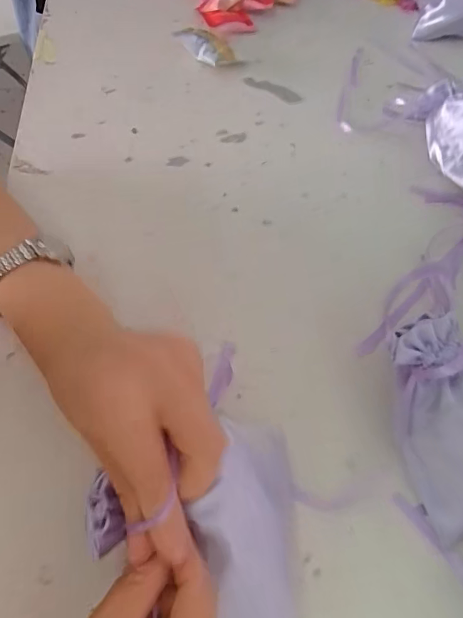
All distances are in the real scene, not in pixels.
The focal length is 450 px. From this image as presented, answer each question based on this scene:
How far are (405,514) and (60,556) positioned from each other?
0.682ft

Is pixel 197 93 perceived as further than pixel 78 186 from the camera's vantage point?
Yes

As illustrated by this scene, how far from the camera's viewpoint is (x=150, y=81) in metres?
0.44

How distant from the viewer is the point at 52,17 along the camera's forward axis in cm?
46.9

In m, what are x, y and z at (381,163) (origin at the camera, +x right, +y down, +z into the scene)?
(0.142, -0.141, 0.425)

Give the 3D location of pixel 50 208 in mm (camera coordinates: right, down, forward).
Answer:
(-154, -86, 359)

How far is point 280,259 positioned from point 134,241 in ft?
0.40

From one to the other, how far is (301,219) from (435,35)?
0.33 meters

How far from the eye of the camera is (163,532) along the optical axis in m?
0.21

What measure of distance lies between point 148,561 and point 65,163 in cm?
31.7

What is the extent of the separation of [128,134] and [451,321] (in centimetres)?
31.4

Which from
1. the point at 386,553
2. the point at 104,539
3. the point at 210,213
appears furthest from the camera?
the point at 210,213

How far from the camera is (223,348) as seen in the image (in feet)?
1.10

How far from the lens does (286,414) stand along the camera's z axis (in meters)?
0.32

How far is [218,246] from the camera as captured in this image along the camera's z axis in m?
0.37

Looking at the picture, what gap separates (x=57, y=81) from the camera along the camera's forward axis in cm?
42.6

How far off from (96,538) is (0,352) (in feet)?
0.49

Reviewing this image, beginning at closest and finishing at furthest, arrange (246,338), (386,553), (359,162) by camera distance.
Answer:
1. (386,553)
2. (246,338)
3. (359,162)

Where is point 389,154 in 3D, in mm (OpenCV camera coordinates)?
(151, -151, 429)

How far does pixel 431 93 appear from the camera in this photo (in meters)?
0.41

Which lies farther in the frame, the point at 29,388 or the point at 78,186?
the point at 78,186

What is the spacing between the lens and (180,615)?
20.4 cm

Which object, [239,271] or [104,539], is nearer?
[104,539]
